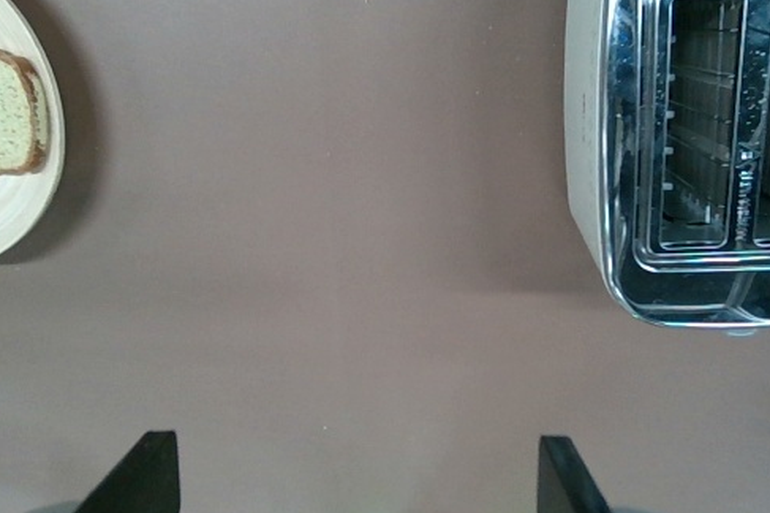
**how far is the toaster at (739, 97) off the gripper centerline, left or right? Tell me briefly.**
I'd say 0.193 m to the right.

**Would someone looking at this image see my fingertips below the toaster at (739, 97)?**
Yes.

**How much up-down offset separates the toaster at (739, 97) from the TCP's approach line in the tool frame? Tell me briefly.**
Offset is 0.109 m up.

